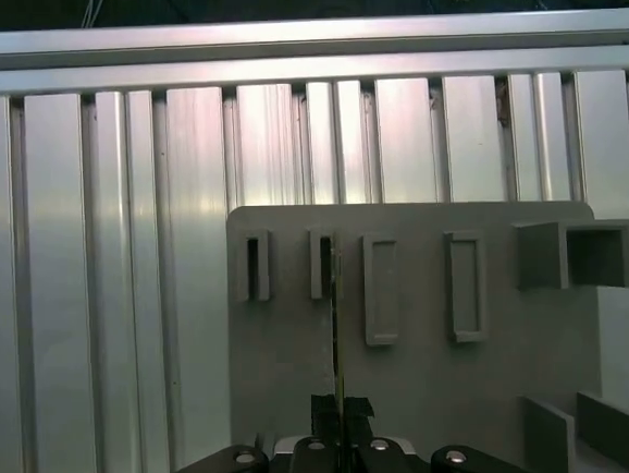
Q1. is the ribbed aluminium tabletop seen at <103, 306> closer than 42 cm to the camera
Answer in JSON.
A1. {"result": true}

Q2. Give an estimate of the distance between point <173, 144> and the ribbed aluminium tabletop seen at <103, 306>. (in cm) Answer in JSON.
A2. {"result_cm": 9.9}

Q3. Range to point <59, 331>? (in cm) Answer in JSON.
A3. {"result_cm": 23.4}

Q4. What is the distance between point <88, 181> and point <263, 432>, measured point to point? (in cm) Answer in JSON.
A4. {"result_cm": 17.0}

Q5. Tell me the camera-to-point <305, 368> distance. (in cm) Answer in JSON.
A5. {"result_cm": 23.1}

